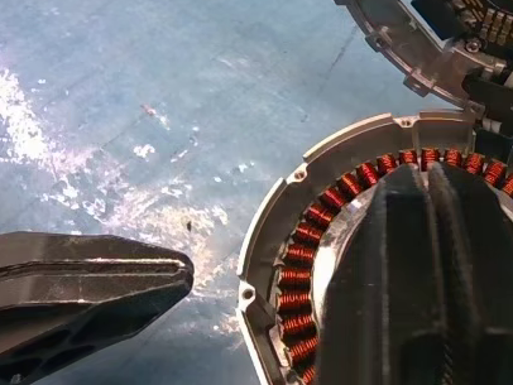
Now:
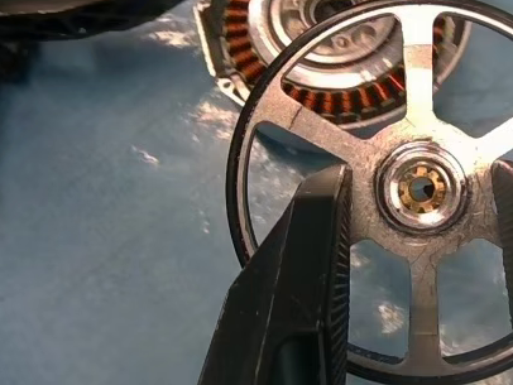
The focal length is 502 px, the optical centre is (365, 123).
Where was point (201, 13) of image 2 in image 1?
[247, 316]
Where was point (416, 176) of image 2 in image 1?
out of view
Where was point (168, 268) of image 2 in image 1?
out of view
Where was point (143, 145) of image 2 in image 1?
out of view
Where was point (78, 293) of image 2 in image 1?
out of view
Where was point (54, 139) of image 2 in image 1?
out of view
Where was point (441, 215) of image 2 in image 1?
out of view
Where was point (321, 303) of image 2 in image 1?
on the gripper
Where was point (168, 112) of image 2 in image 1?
out of view
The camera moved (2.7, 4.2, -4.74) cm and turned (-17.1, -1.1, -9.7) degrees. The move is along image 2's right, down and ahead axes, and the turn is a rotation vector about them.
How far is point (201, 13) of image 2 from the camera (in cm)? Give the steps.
In image 1: (247, 316)
Lens distortion: small
Corrected for the turn = (247, 316) rotated by (17.1, 1.1, 9.7) degrees = (247, 138)
Disparity in y = 138 - 13 = 125 px
Pixels from centre = 138 - 123 = 15 px
Depth = (focal length × move down - pixels from centre × move ahead) / disparity = (502 × 4.2 - 15 × (-4.74)) / 125 = (2108.4 - (-71.1)) / 125 = 2179.5 / 125 = 17.4 cm
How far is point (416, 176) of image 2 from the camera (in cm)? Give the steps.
In image 1: out of view, so can't triangulate
Depth by eye ≈ 10.1 cm
